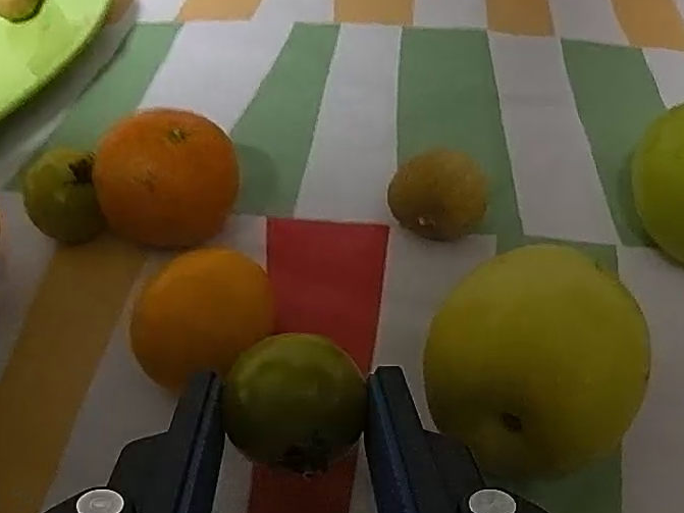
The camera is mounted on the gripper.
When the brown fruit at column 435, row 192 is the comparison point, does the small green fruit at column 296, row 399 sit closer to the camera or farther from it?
Closer.
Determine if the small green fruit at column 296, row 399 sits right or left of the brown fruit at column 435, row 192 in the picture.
Left.
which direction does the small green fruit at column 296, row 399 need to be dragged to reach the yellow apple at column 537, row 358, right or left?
Right.
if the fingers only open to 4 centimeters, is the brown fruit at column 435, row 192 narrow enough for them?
Yes.
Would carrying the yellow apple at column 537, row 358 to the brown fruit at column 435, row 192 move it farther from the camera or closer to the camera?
Farther.
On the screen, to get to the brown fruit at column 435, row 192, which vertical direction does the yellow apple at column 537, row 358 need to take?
Up.
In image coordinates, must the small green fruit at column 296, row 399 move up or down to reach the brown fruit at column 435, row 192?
Up.
